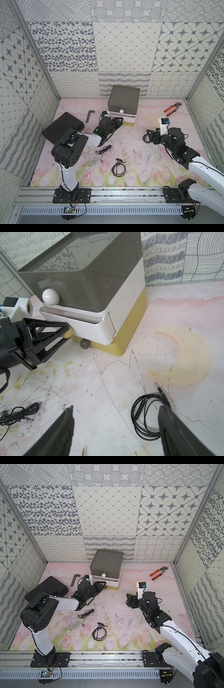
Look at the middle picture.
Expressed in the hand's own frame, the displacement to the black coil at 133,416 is 3.3 cm to the right, 14.0 cm down and 9.3 cm forward.
